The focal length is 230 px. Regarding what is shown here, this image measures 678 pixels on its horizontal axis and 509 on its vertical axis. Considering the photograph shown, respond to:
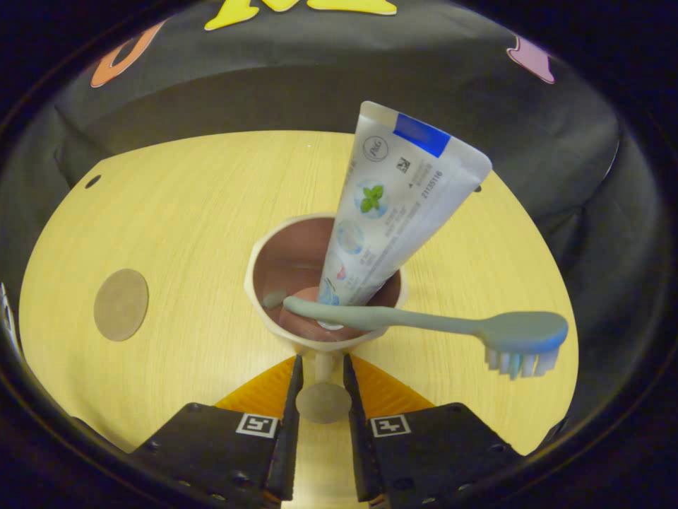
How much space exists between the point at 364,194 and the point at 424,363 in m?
0.178

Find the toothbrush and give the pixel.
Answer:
[430,322]

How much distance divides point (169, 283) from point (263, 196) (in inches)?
6.68

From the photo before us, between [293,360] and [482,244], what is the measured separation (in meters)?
0.283

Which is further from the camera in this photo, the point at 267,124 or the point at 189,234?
the point at 267,124

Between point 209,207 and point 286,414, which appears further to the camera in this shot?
point 209,207

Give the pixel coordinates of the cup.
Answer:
(288, 259)

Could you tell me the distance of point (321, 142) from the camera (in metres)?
0.385

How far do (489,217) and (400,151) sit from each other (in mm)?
331

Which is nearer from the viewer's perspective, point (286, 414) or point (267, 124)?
point (286, 414)

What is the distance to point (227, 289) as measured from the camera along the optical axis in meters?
0.198

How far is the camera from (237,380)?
0.149m

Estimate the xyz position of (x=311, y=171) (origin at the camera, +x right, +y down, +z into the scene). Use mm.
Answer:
(-41, -143, 321)

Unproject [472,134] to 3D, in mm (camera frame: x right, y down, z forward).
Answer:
(304, -306, 375)

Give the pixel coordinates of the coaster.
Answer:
(120, 304)

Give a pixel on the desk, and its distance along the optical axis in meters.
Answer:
(192, 213), 0.249 meters

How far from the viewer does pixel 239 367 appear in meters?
0.157

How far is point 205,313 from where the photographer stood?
0.591ft

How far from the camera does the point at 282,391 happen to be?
0.298 feet

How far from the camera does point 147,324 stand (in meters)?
0.158

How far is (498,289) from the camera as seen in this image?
9.06 inches
